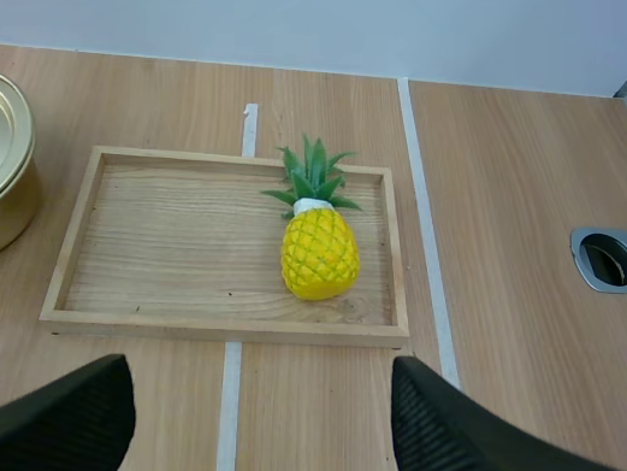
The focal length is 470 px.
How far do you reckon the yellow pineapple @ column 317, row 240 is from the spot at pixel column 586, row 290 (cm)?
25.6
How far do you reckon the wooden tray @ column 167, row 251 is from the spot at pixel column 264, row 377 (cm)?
12.6
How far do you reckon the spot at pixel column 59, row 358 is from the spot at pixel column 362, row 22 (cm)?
40.3
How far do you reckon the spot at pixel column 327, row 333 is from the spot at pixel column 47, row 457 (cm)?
26.2
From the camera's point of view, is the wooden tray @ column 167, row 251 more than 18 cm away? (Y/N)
Y
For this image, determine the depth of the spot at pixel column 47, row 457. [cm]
8.0
